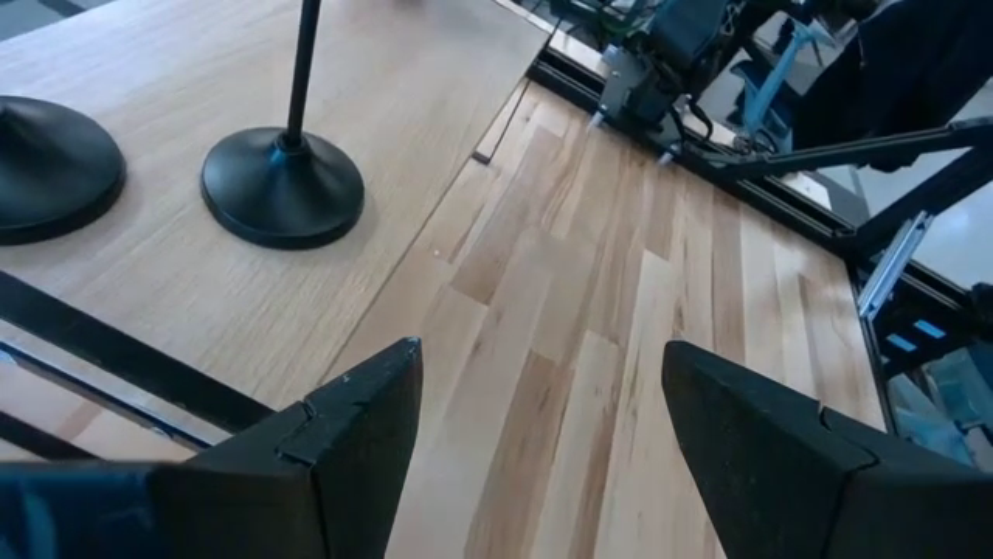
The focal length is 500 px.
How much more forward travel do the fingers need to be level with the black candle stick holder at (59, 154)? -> Around 9.0 centimeters.
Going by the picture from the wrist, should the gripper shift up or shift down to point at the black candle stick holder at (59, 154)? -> Up.
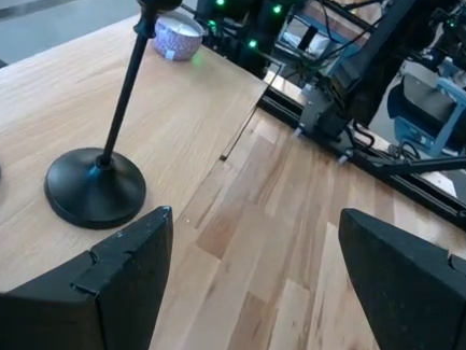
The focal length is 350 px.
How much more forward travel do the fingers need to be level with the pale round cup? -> Around 33.0 centimeters.
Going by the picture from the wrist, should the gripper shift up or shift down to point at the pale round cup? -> Up.
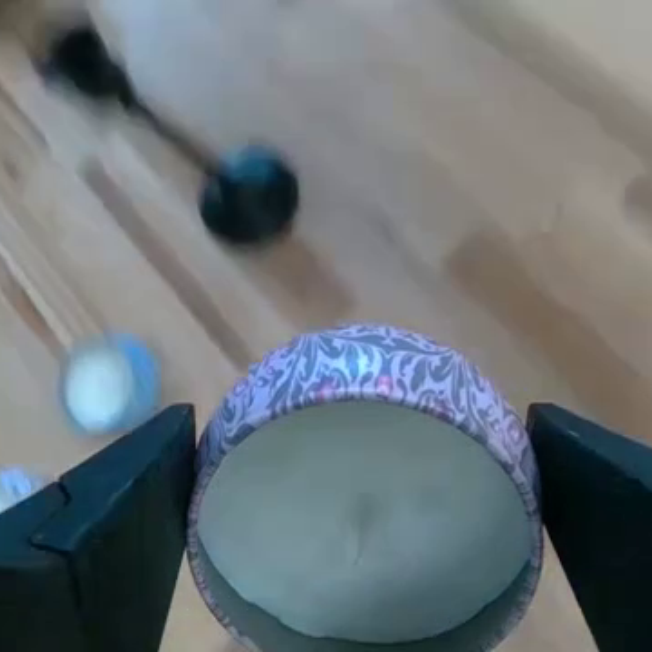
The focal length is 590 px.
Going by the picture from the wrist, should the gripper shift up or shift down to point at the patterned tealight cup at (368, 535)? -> Down.
